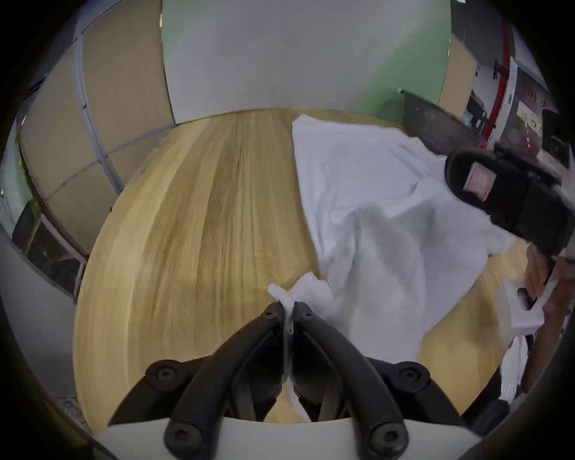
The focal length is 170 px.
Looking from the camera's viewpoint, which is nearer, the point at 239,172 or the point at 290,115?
the point at 239,172

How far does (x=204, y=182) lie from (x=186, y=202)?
0.149ft

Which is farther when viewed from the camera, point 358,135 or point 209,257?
point 358,135

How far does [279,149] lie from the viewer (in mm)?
298

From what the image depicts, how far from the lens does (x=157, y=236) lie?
17.8cm

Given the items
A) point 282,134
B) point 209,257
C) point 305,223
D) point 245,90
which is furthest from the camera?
point 245,90

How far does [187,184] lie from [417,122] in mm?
699

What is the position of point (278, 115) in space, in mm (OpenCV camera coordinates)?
(-26, -353, 443)

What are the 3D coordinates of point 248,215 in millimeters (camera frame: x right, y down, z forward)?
(-48, -19, 202)

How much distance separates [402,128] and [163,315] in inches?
33.95

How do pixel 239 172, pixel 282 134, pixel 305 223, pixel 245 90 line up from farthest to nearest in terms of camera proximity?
pixel 245 90
pixel 282 134
pixel 239 172
pixel 305 223

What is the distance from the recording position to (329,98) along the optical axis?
46.3 cm

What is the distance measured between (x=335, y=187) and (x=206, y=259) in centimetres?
19.0

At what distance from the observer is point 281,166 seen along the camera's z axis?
263mm

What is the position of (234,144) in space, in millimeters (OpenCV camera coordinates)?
(-110, -181, 315)

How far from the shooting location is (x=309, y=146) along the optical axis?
0.299m

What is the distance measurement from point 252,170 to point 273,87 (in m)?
0.396

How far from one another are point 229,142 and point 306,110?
1.105 ft

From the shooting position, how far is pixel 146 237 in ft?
0.575

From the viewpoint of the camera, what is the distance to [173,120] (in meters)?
0.424

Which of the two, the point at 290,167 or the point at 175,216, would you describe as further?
the point at 290,167

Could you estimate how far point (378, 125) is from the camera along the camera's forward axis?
0.462 m

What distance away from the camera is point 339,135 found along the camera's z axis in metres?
0.336
